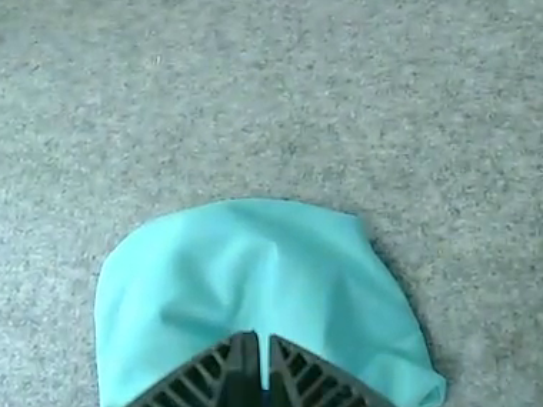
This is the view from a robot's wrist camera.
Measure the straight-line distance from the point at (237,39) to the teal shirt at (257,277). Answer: In the real scene, the point at (237,39) and the teal shirt at (257,277) are separated by 0.221 meters, point to point.
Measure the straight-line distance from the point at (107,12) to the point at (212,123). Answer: In the real scene, the point at (107,12) and the point at (212,123) are separated by 0.148 meters, point to point.
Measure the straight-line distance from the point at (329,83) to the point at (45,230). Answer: In the real scene, the point at (329,83) and the point at (45,230) are separated by 0.216 meters, point to point.
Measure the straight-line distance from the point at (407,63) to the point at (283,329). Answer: In the real scene, the point at (407,63) and the point at (283,329) are separated by 0.210 meters, point to point.
